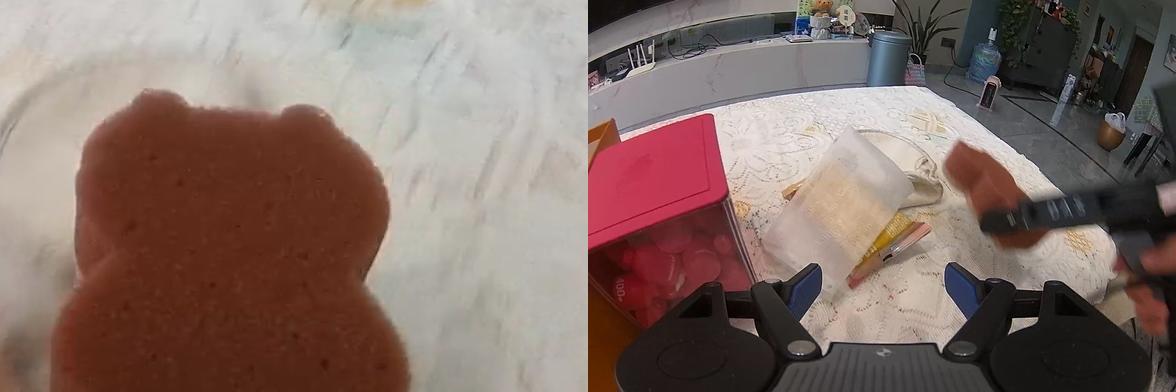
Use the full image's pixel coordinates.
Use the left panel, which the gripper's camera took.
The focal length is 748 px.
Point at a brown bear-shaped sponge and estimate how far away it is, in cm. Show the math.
Pixel: (228, 339)
Endpoints: (56, 326), (405, 352)
Span in pixels = sqrt((405 - 56)^2 + (352 - 326)^2) = 350 px
Real span: about 5.8 cm
Depth = focal length * real span / span in pixels = 748 * 5.8 / 350 = 12.4 cm
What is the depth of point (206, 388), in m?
0.12
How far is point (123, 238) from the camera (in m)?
0.13
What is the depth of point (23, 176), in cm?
32.2
